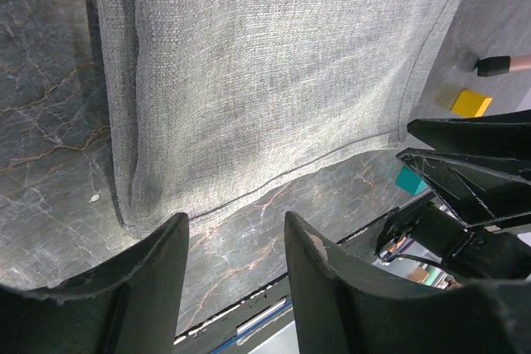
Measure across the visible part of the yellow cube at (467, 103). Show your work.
Real size ≈ 3.2 cm
Opposite edges: (456, 100), (485, 109)
Size in the image = √((485 - 456)² + (109 - 100)²) = 30 px
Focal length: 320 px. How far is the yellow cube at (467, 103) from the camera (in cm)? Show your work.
Distance = focal length · real size / size in the image = 320 · 3.2 / 30 = 34.1 cm
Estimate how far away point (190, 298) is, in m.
0.238
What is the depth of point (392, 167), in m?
0.345
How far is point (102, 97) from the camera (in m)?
0.121
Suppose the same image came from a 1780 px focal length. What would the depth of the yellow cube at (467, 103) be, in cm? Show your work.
Distance = focal length · real size / size in the image = 1780 · 3.2 / 30 = 189.9 cm
